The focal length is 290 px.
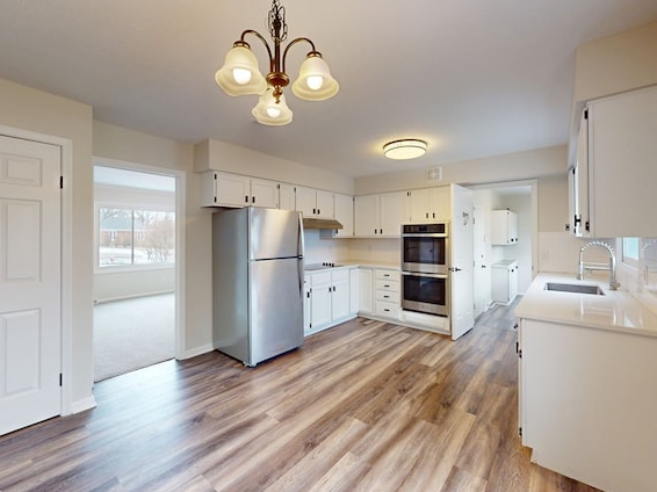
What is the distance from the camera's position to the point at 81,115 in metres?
2.30

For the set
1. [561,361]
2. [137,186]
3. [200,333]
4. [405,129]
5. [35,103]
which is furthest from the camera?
[137,186]

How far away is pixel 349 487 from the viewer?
5.43ft

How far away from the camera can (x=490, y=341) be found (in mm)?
3871

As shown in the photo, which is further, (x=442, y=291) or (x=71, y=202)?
(x=442, y=291)

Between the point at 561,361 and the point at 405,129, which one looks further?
the point at 405,129

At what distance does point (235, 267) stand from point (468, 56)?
109 inches

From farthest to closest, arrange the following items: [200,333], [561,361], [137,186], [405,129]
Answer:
1. [137,186]
2. [200,333]
3. [405,129]
4. [561,361]

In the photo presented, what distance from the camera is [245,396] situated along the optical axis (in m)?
2.57

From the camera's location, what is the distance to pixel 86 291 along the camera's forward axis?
240 centimetres

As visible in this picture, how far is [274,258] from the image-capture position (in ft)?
10.9

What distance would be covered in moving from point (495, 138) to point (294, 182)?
99.1 inches

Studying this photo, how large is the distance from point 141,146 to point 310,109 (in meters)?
1.86

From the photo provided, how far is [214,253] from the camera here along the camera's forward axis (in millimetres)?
3544

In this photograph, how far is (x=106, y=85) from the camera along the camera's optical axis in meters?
2.03

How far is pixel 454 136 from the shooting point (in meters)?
3.11

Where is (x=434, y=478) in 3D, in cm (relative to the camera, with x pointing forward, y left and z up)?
(173, -60, -131)

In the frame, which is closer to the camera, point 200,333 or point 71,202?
point 71,202

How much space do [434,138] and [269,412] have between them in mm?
3072

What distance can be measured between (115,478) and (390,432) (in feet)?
5.56

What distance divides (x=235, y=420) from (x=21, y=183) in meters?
2.33

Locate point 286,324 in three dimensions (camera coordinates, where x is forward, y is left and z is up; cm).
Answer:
(346, 50, -90)

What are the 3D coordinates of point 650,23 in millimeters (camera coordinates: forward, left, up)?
(1476, -1633, 1131)
